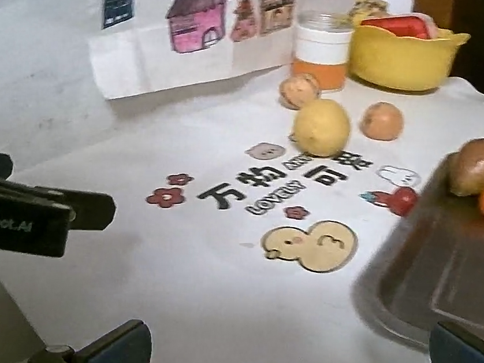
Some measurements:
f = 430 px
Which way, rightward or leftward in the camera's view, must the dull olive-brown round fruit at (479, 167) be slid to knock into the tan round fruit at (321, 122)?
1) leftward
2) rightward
1)
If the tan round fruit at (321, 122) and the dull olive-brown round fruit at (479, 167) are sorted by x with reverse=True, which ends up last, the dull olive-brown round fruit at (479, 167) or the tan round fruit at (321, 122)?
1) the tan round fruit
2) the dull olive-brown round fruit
1)
